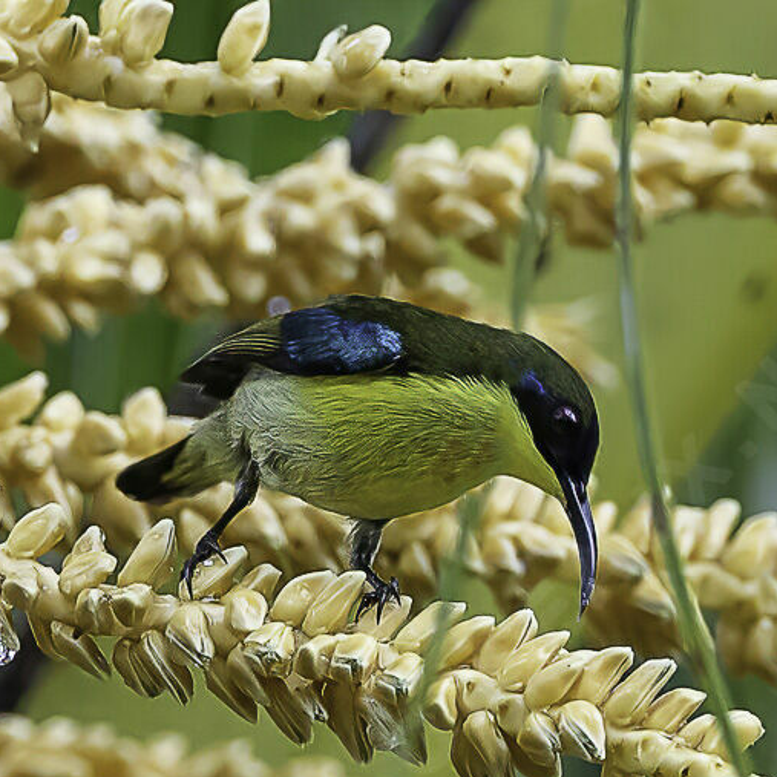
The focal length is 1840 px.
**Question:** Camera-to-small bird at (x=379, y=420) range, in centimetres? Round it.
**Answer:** 27

